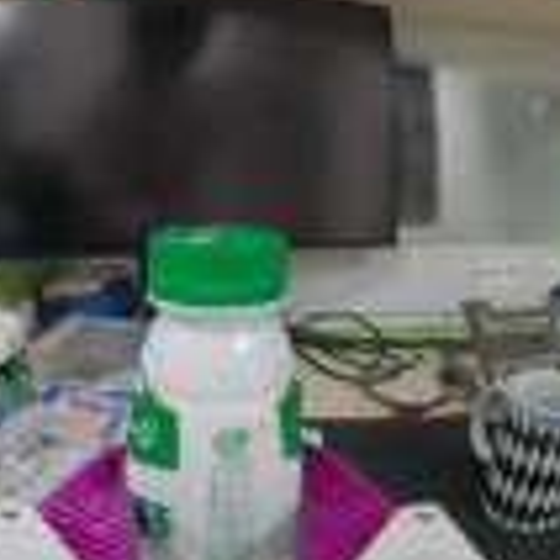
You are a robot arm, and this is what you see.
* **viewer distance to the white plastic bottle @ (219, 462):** 4.1 in.
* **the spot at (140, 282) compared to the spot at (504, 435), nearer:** The spot at (504, 435).
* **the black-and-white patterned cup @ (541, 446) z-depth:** 9.4 in.
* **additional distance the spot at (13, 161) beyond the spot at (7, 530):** 14.8 in.
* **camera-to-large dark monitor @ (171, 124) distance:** 19.5 in.
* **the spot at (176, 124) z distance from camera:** 19.5 in.
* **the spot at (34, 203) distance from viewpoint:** 18.5 in.
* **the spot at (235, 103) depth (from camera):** 19.9 in.
